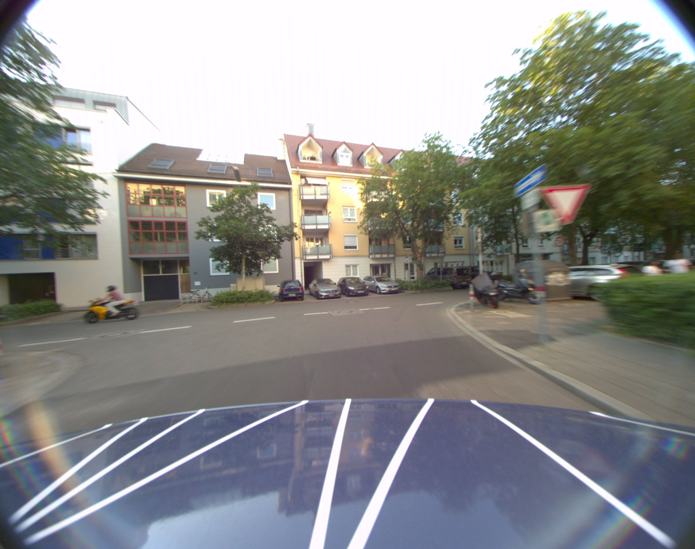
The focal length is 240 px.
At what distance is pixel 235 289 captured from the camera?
18359 mm

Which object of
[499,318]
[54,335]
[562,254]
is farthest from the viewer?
[562,254]

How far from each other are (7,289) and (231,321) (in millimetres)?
20602

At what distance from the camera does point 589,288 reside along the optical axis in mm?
10322

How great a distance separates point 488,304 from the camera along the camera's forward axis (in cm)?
957

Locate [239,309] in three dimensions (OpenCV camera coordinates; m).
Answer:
(-6.66, 1.96, 14.79)

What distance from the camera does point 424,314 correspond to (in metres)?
9.67

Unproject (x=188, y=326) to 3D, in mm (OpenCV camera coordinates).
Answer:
(-6355, 1934, 9690)

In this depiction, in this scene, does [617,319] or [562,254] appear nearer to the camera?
[617,319]

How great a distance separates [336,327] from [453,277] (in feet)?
53.3

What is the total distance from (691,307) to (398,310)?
778 centimetres

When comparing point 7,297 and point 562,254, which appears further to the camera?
point 562,254

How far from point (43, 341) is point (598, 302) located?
54.5 feet

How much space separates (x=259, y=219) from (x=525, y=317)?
1696 centimetres

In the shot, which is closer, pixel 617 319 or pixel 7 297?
pixel 617 319

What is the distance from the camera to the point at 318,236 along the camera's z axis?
25.2 meters

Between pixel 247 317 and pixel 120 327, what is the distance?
509cm

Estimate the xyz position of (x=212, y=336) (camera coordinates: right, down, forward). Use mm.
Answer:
(-4251, 1851, 7586)

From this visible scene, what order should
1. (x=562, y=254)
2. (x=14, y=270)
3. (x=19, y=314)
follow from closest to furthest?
(x=19, y=314) < (x=14, y=270) < (x=562, y=254)

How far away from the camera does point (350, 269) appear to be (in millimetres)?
25568

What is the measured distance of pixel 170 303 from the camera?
1846cm

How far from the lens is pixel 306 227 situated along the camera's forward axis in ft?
75.0

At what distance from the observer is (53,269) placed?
57.4 ft
